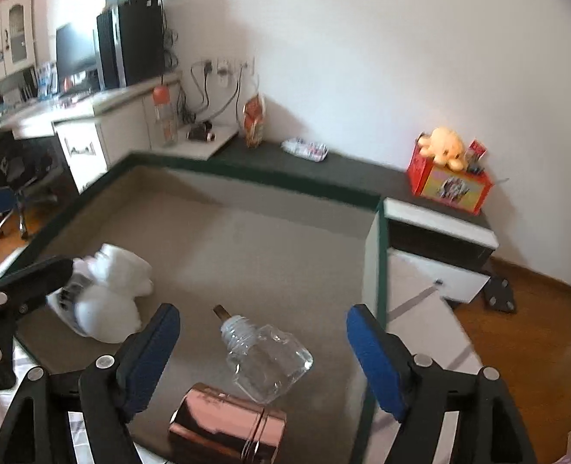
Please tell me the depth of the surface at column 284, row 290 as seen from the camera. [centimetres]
21.2cm
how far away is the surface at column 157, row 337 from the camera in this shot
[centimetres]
8.1cm
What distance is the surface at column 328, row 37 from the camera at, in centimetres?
83.4cm
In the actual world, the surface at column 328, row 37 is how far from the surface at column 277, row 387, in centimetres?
111.6cm
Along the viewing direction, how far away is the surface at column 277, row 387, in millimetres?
136mm
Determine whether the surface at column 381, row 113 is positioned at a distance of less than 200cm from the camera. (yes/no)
Yes
